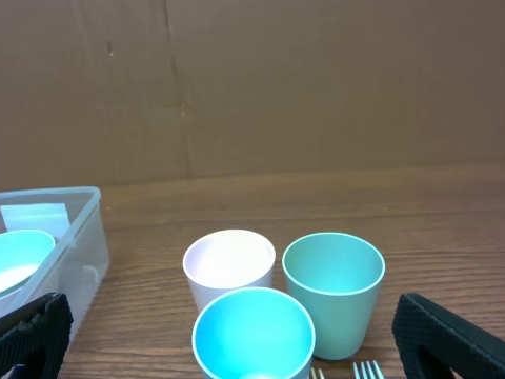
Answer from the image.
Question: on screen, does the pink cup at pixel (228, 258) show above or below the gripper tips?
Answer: above

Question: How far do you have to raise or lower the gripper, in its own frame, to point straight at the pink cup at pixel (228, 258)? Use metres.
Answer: 0.120 down

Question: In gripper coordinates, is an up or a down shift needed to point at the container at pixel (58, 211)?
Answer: down

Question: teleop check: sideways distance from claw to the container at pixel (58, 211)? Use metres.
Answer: 0.202 to the left

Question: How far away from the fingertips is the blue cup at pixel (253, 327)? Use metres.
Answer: 0.173

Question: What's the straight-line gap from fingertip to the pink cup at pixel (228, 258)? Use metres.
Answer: 0.225

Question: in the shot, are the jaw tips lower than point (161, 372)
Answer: no

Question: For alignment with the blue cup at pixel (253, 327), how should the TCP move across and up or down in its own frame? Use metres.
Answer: 0.018 to the right / 0.128 down

